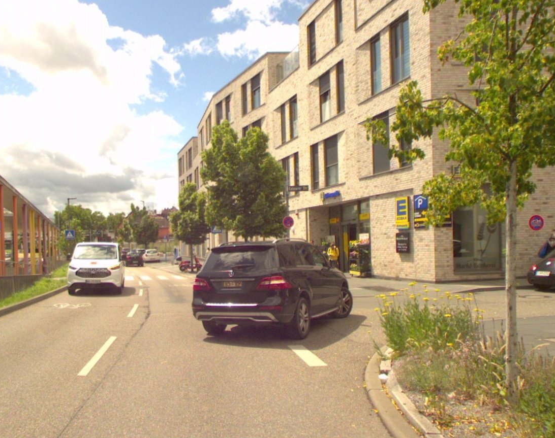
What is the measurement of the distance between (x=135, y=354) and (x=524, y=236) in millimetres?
16716

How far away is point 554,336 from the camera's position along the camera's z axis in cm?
823

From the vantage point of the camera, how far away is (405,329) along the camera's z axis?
687cm

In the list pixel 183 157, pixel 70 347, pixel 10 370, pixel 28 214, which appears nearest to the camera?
pixel 10 370

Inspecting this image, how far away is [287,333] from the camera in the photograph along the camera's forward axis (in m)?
8.35

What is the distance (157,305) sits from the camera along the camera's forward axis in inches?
548

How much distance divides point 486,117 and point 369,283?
1594cm

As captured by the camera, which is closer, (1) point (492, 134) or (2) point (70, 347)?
(1) point (492, 134)

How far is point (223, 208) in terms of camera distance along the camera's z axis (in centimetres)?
2066

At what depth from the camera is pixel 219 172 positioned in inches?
770

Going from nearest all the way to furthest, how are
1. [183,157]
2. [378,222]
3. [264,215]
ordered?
[264,215] → [378,222] → [183,157]

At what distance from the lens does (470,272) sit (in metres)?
19.4

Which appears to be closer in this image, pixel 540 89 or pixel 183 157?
pixel 540 89

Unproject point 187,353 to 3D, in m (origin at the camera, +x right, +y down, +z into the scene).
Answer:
(-1.39, 2.03, 7.26)

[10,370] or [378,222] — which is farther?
[378,222]

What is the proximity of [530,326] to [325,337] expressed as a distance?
364 cm

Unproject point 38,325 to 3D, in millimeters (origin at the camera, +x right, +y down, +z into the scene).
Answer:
(-4992, 2188, 9465)

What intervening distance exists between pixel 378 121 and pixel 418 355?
106 inches

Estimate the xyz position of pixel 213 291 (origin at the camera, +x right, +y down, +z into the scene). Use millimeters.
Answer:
(-1138, 1230, 8342)

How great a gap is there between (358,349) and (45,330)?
588 cm

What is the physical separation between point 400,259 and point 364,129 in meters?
17.1

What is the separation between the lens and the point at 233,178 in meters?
18.2

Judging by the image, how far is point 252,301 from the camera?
807cm
